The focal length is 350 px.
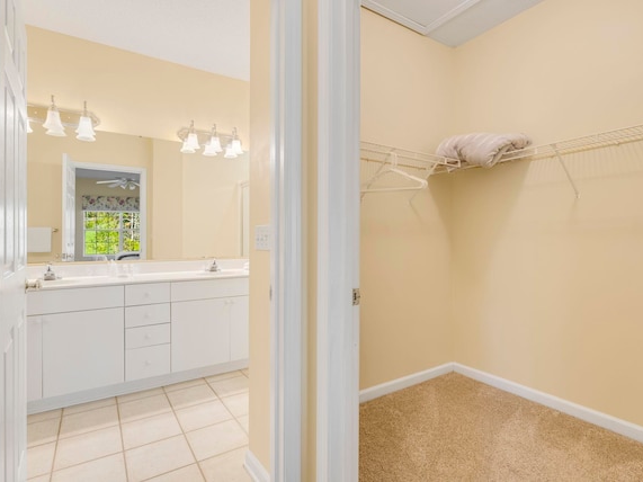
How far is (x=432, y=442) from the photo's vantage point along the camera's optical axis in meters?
1.84

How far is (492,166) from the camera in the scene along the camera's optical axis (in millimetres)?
2358

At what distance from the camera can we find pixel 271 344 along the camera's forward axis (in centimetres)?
125

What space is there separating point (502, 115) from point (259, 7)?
1776 millimetres

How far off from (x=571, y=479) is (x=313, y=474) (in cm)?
121

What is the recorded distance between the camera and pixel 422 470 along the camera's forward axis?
1.63m

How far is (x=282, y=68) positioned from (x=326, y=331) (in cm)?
91

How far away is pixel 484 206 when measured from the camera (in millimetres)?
2535

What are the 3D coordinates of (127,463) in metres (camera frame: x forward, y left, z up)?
(1.69, 0.96, -1.10)

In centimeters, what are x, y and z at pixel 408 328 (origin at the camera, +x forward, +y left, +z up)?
(245, -60, -61)

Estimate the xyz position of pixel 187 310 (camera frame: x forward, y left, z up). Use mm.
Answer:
(2579, 1009, -520)

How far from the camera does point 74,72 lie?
2610 mm

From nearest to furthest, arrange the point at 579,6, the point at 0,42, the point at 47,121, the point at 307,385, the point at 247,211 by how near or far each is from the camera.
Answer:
the point at 0,42 → the point at 307,385 → the point at 579,6 → the point at 47,121 → the point at 247,211

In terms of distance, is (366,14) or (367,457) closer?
(367,457)

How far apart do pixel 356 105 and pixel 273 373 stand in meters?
0.98

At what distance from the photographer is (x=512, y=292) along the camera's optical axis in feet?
7.85

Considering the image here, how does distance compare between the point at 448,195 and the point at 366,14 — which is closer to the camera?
the point at 366,14

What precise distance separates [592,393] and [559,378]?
0.17 m

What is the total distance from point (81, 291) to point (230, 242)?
4.24 feet

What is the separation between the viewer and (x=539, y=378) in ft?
7.36

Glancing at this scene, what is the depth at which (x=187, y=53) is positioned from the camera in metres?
2.83

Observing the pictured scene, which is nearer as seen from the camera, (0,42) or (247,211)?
(0,42)

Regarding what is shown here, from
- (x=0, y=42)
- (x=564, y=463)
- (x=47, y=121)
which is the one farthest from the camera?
(x=47, y=121)
